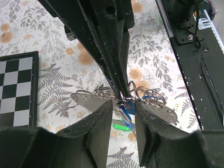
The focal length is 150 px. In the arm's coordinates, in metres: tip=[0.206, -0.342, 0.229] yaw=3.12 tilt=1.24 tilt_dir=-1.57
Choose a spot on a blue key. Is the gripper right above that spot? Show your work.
Blue key: pixel (129, 110)
Spot straight below the gripper: (122, 107)
Offset right in the picture ≈ 0.007 m
Offset up in the picture ≈ -0.004 m
Picture right, in the arm's axes = (cos(yaw), sin(yaw)) = (cos(3.12), sin(3.12)) = (-1.000, 0.022)
Picture up, in the arm's axes = (-sin(yaw), cos(yaw)) = (-0.022, -1.000)
Move = offset right · picture right + offset up · picture up = 0.007 · (-1.000, 0.022) + (-0.004) · (-0.022, -1.000) = (-0.007, 0.004) m
New position = tip + move = (0.206, -0.342) + (-0.007, 0.004) = (0.199, -0.338) m
Length of the move = √((-0.007)² + 0.004²) = 0.008 m
Lined up (within 0.02 m)? 0.008 < 0.02, so yes
